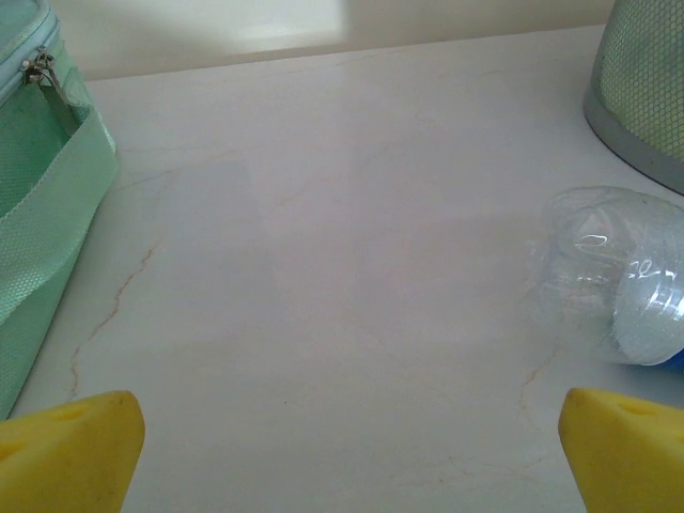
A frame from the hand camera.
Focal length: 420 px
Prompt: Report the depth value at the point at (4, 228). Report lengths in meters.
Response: 0.157 meters

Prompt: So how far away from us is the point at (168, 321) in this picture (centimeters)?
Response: 19.2 centimeters

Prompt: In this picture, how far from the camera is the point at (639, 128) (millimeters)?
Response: 242 millimeters

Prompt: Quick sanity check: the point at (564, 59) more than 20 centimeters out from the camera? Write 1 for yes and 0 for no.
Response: 1

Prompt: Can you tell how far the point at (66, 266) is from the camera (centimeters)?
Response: 20.1 centimeters

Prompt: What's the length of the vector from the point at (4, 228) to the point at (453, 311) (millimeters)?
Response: 184 millimeters

